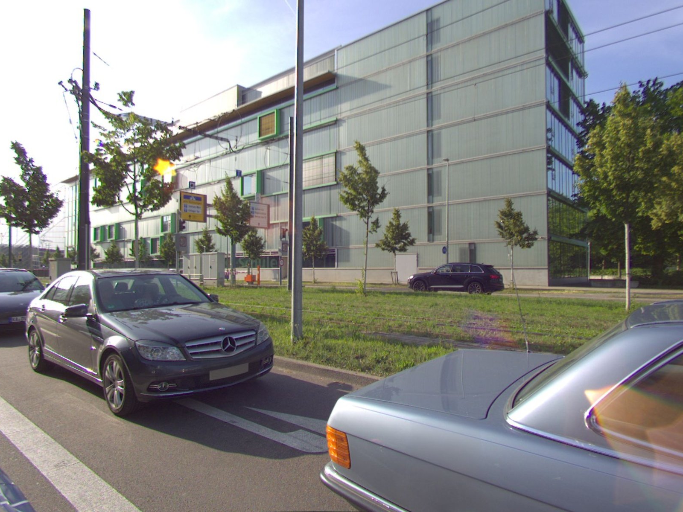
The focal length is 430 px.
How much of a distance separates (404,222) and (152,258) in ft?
171

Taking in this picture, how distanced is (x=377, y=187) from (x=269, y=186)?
38.5 m

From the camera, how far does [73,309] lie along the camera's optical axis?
4.62m

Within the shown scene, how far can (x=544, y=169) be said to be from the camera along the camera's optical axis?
35.0 meters

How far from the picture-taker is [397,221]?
36770 mm

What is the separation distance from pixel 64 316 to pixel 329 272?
43.9m

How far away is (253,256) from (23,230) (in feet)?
104

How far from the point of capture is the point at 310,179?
167ft

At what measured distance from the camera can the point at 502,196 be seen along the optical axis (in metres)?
36.9

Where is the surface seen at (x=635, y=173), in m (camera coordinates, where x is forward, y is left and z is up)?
(12.47, -8.35, 2.27)

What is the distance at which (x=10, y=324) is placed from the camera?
8.46 meters

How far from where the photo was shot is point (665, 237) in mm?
32712

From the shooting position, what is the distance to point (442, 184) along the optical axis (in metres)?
40.5

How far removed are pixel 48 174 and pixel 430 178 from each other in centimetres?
3164

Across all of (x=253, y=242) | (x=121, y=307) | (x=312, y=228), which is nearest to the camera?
(x=121, y=307)

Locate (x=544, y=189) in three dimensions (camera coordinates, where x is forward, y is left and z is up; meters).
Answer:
(34.95, -16.27, 5.23)

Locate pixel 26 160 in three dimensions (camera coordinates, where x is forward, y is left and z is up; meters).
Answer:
(17.92, 13.69, 4.05)

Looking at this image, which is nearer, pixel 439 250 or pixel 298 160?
pixel 298 160

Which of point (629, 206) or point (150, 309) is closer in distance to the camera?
point (150, 309)

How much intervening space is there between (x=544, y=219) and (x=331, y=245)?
22.4 metres

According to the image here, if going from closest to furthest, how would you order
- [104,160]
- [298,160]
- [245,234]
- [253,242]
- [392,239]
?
[298,160], [104,160], [245,234], [392,239], [253,242]

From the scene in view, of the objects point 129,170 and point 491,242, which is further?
point 491,242

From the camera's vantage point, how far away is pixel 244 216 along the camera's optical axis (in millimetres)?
25833
